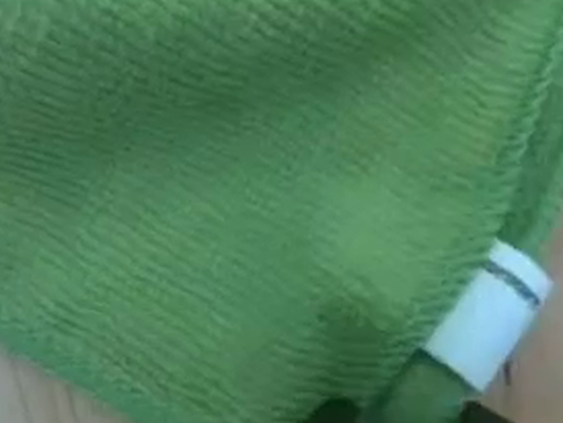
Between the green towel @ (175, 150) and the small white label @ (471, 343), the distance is 0.056 m.
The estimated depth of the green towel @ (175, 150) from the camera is 0.106 m.
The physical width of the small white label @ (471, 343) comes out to 0.012 m.
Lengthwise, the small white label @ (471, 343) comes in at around 0.021 m.
